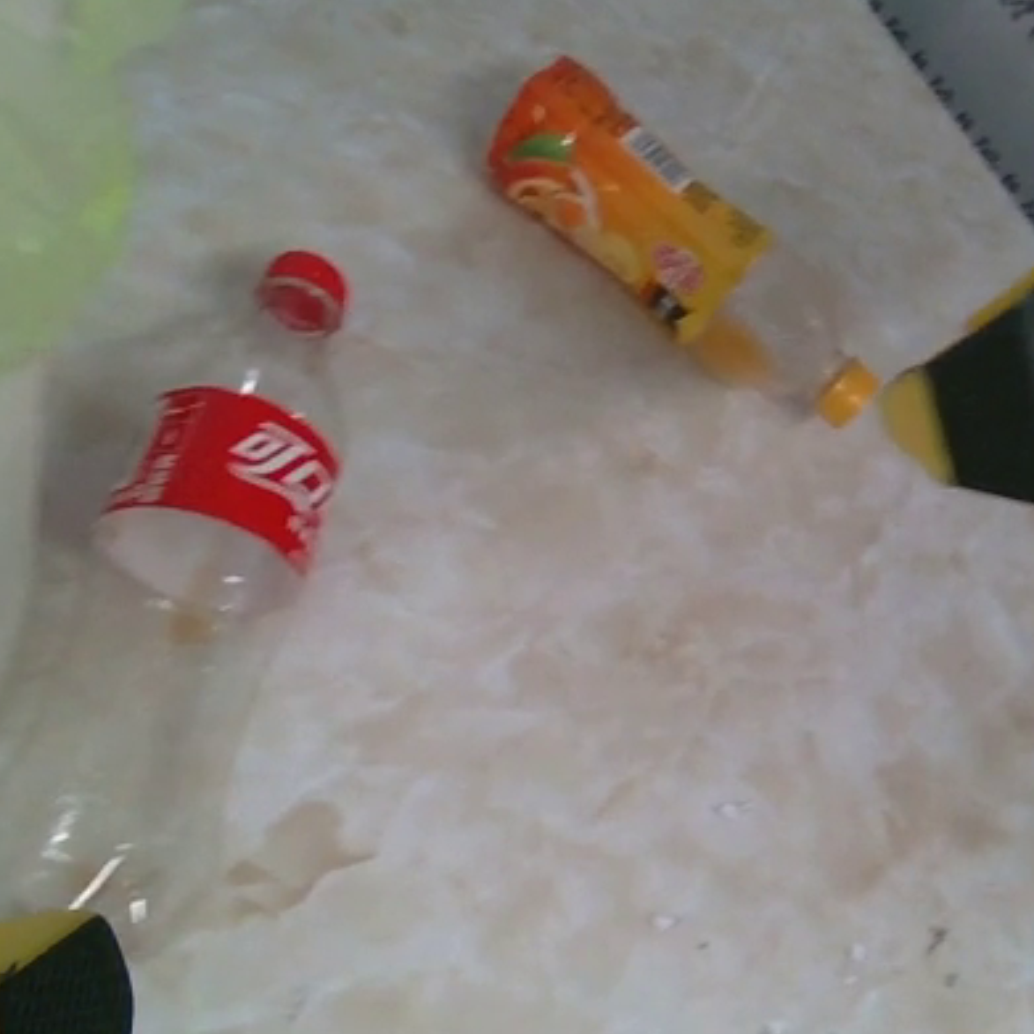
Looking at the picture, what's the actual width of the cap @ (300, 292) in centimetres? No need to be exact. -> 3 cm.
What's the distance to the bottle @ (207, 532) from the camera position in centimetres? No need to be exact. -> 30 cm.
